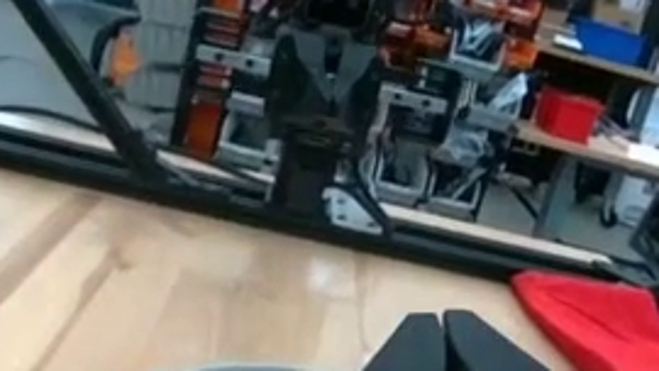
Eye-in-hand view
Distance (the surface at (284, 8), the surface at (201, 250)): 0.212 metres
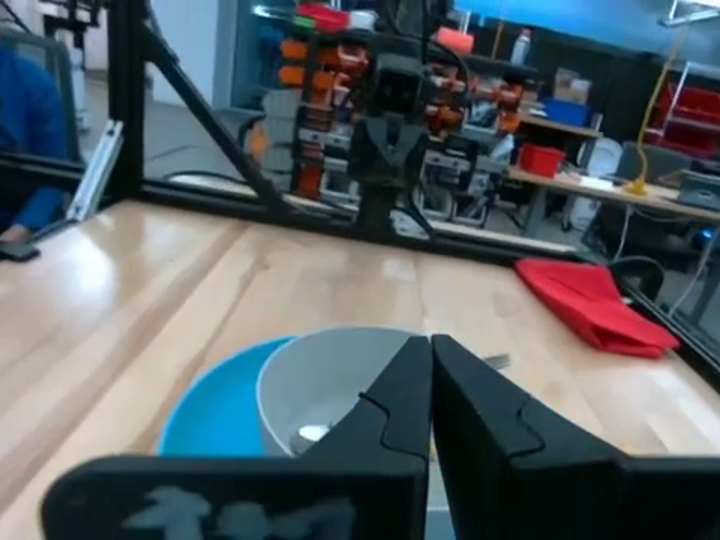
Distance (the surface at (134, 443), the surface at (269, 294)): 0.228 metres
